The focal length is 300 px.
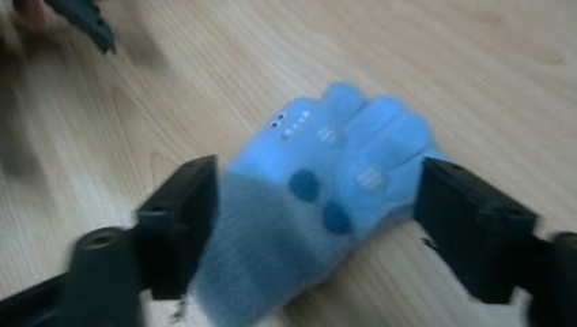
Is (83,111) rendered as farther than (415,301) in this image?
Yes

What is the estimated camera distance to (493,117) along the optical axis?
0.528 ft

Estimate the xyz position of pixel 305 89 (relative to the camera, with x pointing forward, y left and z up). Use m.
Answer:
(0.177, -0.011, 0.044)

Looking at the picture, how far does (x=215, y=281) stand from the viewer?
116mm

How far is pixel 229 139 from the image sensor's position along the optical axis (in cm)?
16.8

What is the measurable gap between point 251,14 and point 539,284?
20.9 centimetres

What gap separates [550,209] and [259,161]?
14.0cm

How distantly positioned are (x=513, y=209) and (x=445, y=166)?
24mm

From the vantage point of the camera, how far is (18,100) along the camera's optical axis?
19.1 cm

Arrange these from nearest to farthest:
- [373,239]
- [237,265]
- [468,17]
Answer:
[237,265]
[373,239]
[468,17]

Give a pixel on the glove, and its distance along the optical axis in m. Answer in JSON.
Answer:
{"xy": [320, 184], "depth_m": 0.134}

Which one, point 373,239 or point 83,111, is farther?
point 83,111

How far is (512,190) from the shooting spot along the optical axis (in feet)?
0.474

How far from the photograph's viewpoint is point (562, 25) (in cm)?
18.2

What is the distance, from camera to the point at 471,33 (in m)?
0.185

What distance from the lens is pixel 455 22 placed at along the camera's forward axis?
18.9 centimetres

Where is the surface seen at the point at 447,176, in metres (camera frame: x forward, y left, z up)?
(0.084, -0.045, -0.004)

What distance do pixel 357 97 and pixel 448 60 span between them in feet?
0.232
